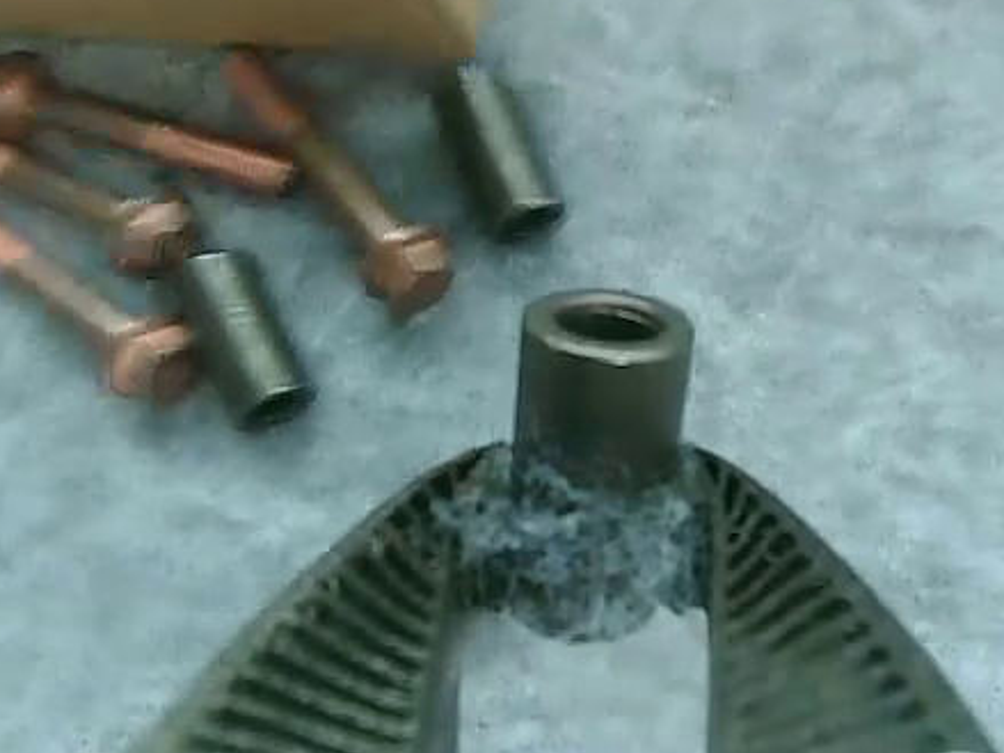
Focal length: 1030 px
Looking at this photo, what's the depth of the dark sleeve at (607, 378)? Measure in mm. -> 102 millimetres
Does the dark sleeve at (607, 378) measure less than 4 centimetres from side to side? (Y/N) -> Y
